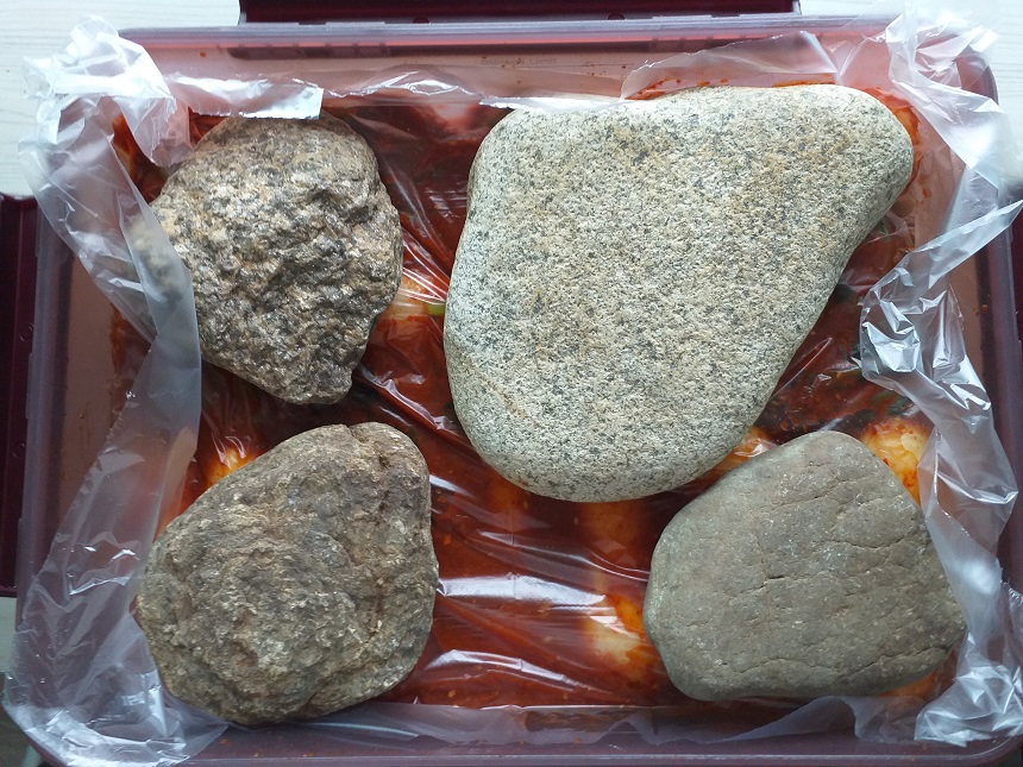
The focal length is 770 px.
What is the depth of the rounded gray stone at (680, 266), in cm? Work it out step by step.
Opposite edges: (467, 181), (909, 181)
True size ≈ 19.4 cm
Size in pixels = 909 - 467 = 442 px
Depth = focal length × true size / size in pixels = 770 × 19.4 / 442 = 33.8 cm
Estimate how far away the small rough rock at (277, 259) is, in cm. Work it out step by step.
Opposite edges: (283, 117), (284, 401)
True size ≈ 12.8 cm
Size in pixels = √((284 - 283)² + (401 - 117)²) = 284 px
Depth = focal length × true size / size in pixels = 770 × 12.8 / 284 = 34.7 cm
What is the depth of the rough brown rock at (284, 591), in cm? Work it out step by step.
Opposite edges: (139, 578), (437, 576)
True size ≈ 12.8 cm
Size in pixels = √((437 - 139)² + (578 - 576)²) = 298 px
Depth = focal length × true size / size in pixels = 770 × 12.8 / 298 = 33.1 cm
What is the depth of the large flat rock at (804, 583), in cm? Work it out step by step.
Opposite edges: (643, 620), (965, 622)
True size ≈ 13.9 cm
Size in pixels = √((965 - 643)² + (622 - 620)²) = 322 px
Depth = focal length × true size / size in pixels = 770 × 13.9 / 322 = 33.2 cm
